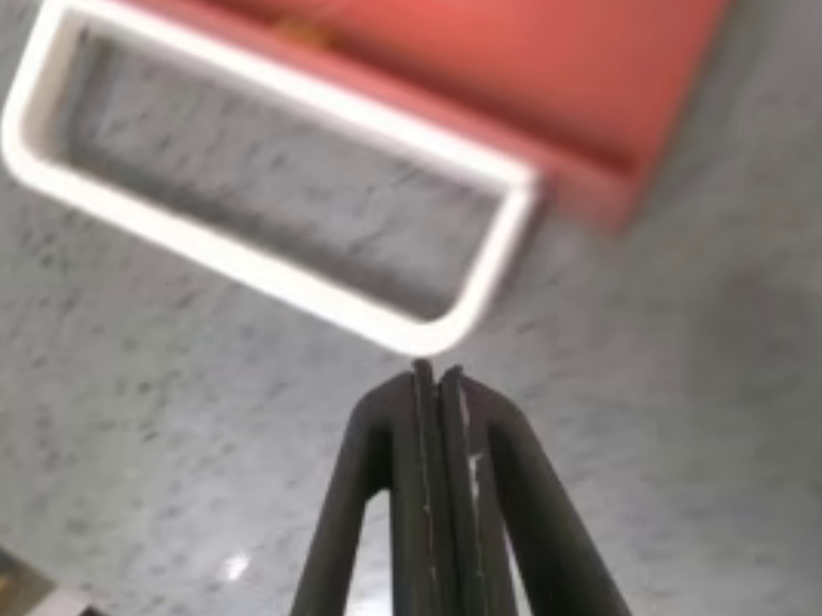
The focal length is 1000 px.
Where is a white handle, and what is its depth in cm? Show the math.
Position in the image: (78, 10)
Edges: (19, 72), (500, 273)
Span in pixels = sqrt((500 - 19)**2 + (273 - 72)**2) = 521 px
Real span ~ 15.8 cm
Distance = focal length * real span / span in pixels = 1000 * 15.8 / 521 = 30.3 cm
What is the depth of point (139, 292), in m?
0.318
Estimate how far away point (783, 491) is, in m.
0.283
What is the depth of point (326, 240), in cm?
30.6
